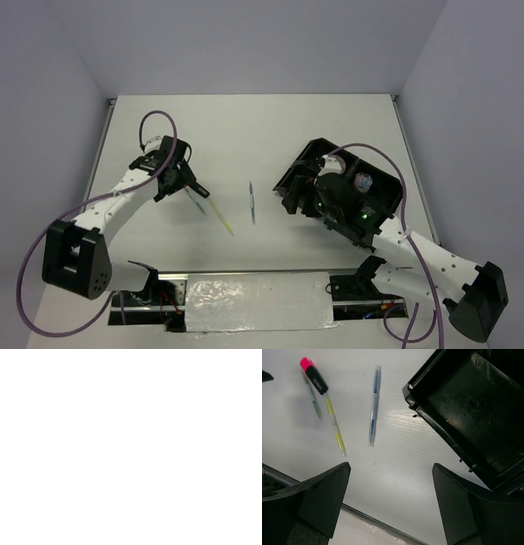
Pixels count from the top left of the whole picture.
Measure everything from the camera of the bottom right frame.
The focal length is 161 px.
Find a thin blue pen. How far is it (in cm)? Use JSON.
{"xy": [373, 406], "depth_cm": 30.8}
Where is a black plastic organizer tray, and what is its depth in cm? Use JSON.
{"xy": [466, 410], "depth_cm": 23.6}
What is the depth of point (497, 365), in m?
0.213
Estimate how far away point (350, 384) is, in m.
0.338
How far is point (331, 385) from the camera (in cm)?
36.2
